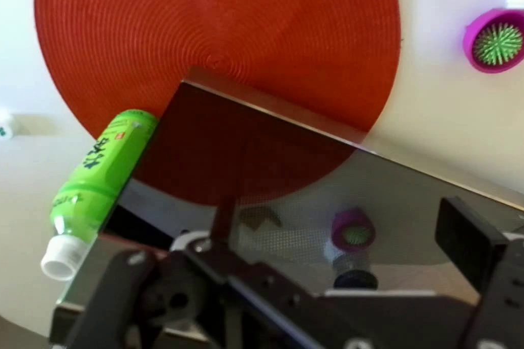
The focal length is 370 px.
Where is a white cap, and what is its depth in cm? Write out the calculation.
Pixel: (66, 250)
Opposite edges: (52, 278), (73, 236)
Size in pixels = √((73 - 52)² + (278 - 236)²) = 47 px
True size ≈ 3.6 cm
Depth = focal length · true size / size in pixels = 370 · 3.6 / 47 = 28.3 cm
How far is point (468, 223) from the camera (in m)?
0.14
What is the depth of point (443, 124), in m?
0.43
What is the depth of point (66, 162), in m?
0.48
